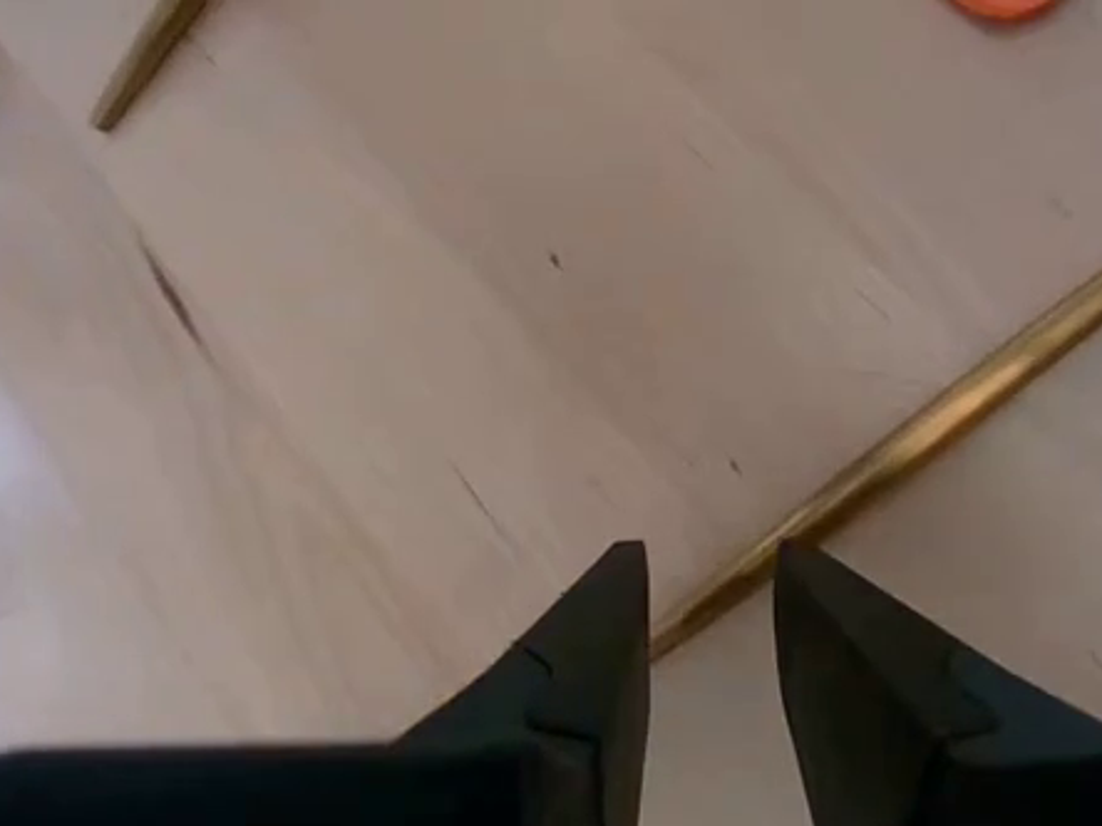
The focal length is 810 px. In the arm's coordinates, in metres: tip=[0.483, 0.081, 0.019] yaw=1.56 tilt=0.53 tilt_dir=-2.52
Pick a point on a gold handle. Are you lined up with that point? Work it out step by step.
Gold handle: pixel (1016, 360)
Where the gripper would land: (751, 570)
Error right in the image ≈ 0.041 m
Error up in the image ≈ 0.031 m
Image right, in the arm's axes = (cos(yaw), sin(yaw)) = (cos(1.56), sin(1.56)) = (0.011, 1.000)
Image up, in the arm's axes = (-sin(yaw), cos(yaw)) = (-1.000, 0.011)
Move = error right × image right + error up × image up = 0.041 × (0.011, 1.000) + 0.031 × (-1.000, 0.011) = (-0.031, 0.041) m
Target = tip + move = (0.483, 0.081) + (-0.031, 0.041) = (0.452, 0.122) m
Distance to move = √((-0.031)² + 0.041²) = 0.051 m
Lined up (within 0.02 m)? 0.051 ≥ 0.02, so no
